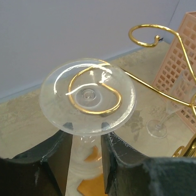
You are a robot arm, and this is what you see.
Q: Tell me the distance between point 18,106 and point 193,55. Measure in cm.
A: Straight line: 53.6 centimetres.
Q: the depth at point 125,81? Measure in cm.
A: The camera is 12.0 centimetres from point 125,81.
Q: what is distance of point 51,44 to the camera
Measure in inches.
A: Roughly 20.4 inches from the viewpoint.
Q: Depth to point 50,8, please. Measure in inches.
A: Close to 17.4 inches.
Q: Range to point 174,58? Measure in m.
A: Its depth is about 0.491 metres.
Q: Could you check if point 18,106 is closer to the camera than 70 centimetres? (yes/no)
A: yes
